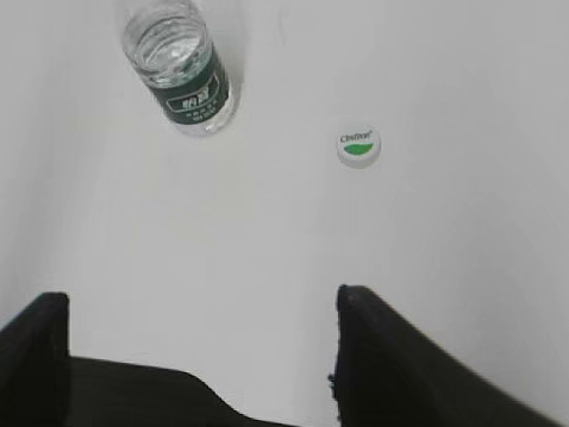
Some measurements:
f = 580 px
Suppose the picture is shown in a mirror. Does the bottle at column 167, row 44 then appear on the right?
(1) yes
(2) no
=> 1
In a top-to-bottom list of what's in the photo, would the white cap at column 357, row 139 be placed after the bottle at column 167, row 44?
(1) no
(2) yes
=> 2
If this photo were mirrored left to right, would the bottle at column 167, row 44 end up on the right half?
(1) no
(2) yes
=> 2
